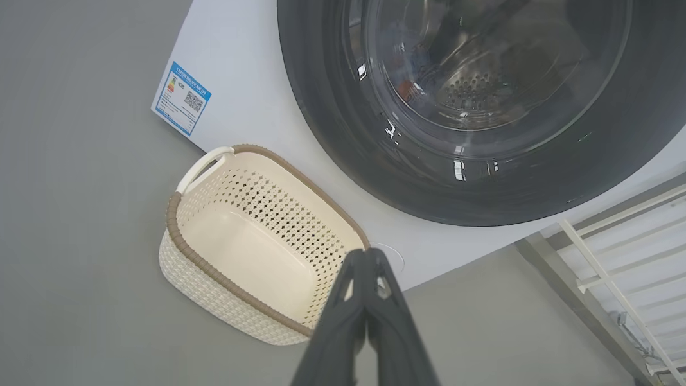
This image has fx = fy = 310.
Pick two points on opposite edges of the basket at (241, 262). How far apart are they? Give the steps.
Actual size ≈ 23.2 cm
Edges: (210, 312), (300, 173)
Size in the image = √((300 - 210)² + (312 - 173)²) = 166 px
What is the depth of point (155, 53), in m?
0.581
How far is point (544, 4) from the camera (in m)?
0.320
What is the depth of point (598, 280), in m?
1.601
